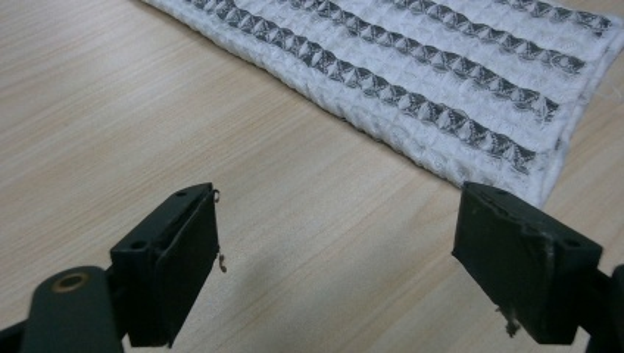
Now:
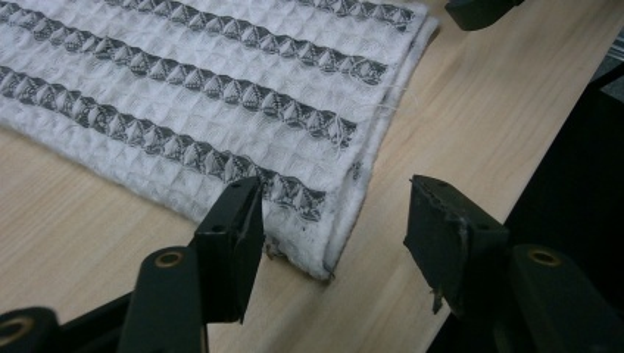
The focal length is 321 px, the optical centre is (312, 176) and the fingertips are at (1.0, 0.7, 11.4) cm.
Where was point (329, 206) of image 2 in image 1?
[538, 164]
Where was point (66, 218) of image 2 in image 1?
[291, 133]
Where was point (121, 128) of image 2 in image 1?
[338, 72]
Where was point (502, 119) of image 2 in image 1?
out of view
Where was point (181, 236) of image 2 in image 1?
[390, 168]
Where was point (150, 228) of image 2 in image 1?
[363, 155]
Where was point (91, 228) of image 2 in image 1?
[310, 145]
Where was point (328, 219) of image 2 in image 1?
[538, 175]
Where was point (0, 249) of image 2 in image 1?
[235, 146]
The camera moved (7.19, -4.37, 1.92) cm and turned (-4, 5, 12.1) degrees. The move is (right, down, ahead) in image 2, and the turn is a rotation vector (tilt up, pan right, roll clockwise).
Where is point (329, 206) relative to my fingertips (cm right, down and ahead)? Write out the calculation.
Same point in image 1: (538, 164)
Lens distortion: small
With the camera's turn undone = (538, 164) rotated by (4, -5, -12.1) degrees = (491, 101)
Parallax in x = 491 − 329 = 162 px
Pixels from centre = 491 − 312 = 179 px
Depth = (focal length × move right − pixels from centre × move ahead) / parallax = (321 × 7.19 − 179 × 1.92) / 162 = (2307.99 − 343.68) / 162 = 1964.31 / 162 = 12.1 cm
Right of the camera = (x − centre x) × depth / focal length = (329 − 312) × 12.1 / 321 = 0.6 cm
Down from the camera = (y − centre y) × depth / focal length = (206 − 176) × 12.1 / 321 = 1.1 cm
Offset = (right, down, depth) − fingertips = (0.6, 1.1, 12.1) − (1.0, 0.7, 11.4) = (-0.4, 0.4, 0.7) cm
Between the fingers? maybe
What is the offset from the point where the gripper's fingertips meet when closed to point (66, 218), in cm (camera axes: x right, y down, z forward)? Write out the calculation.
Same point in image 1: (291, 133)
Lens distortion: small
With the camera's turn undone = (291, 133) rotated by (4, -5, -12.1) degrees = (251, 118)
Parallax in x = 251 − 66 = 185 px
Pixels from centre = 251 − 312 = -61 px
Depth = (focal length × move right − pixels from centre × move ahead) / parallax = (321 × 7.19 − (-61) × 1.92) / 185 = (2307.99 − (-117.12)) / 185 = 2425.11 / 185 = 13.1 cm
Right of the camera = (x − centre x) × depth / focal length = (66 − 312) × 13.1 / 321 = -10.0 cm
Down from the camera = (y − centre y) × depth / focal length = (218 − 176) × 13.1 / 321 = 1.7 cm
Offset = (right, down, depth) − fingertips = (-10.0, 1.7, 13.1) − (1.0, 0.7, 11.4) = (-11.0, 1.0, 1.7) cm
Between the fingers? no
